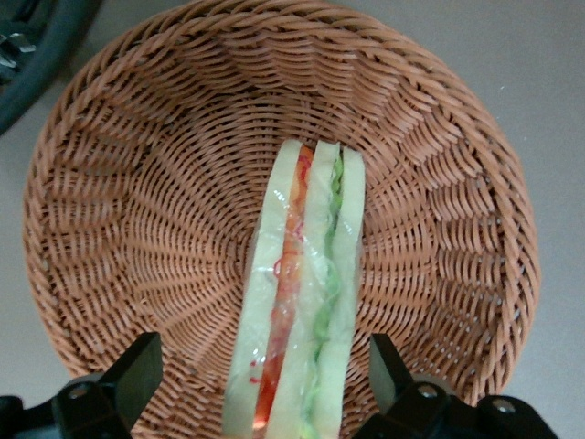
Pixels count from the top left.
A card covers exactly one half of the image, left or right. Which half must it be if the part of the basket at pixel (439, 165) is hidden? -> right
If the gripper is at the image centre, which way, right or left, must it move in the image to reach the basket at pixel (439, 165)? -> right
